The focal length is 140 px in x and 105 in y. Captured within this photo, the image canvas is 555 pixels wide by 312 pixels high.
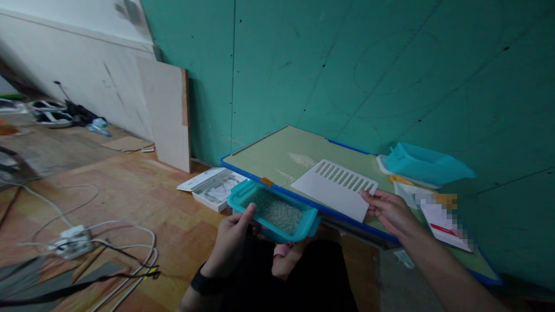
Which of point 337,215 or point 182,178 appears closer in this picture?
point 337,215

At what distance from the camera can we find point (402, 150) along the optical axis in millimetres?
472

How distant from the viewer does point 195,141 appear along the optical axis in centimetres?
123.5

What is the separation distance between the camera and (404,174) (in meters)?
0.456

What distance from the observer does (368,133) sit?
1.891 ft

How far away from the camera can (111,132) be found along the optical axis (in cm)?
161.8

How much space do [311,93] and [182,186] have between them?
3.808ft

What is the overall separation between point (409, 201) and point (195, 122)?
129.1 cm

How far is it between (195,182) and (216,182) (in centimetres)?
14.4

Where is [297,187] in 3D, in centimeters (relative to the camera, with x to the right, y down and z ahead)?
(4.7, 9.9, 33.9)

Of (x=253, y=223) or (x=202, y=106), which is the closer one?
(x=253, y=223)

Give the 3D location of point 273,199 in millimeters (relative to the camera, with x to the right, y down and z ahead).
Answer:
(-12, 165, 411)

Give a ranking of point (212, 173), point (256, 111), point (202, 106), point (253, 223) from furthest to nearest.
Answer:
point (212, 173), point (202, 106), point (256, 111), point (253, 223)

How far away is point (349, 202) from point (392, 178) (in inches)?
10.76

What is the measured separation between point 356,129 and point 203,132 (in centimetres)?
102.8

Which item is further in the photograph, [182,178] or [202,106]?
[182,178]

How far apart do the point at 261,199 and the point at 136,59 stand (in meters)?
1.207

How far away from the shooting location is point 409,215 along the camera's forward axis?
0.800 ft

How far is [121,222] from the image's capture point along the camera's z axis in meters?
0.867

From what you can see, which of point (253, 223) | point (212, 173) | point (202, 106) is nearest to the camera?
point (253, 223)

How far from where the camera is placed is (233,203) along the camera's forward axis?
0.313 metres

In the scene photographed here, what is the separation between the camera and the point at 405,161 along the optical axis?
45.0 cm

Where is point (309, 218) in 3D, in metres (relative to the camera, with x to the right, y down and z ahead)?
(0.071, 0.184, 0.313)
